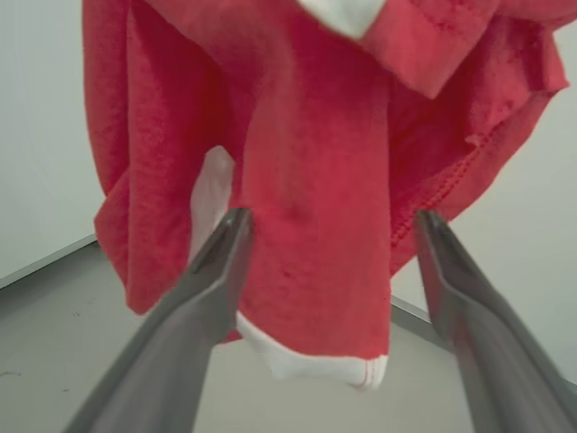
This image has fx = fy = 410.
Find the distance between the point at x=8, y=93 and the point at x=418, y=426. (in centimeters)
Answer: About 80.3 cm, straight-line.
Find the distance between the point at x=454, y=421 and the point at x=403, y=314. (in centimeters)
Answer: About 23.4 cm, straight-line.
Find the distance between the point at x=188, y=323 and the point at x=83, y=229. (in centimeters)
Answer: About 79.7 cm, straight-line.
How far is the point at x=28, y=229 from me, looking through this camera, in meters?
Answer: Around 0.689 m.
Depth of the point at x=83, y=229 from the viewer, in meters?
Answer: Its depth is about 0.785 m.
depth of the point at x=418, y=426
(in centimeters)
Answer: The depth is 64.4 cm.
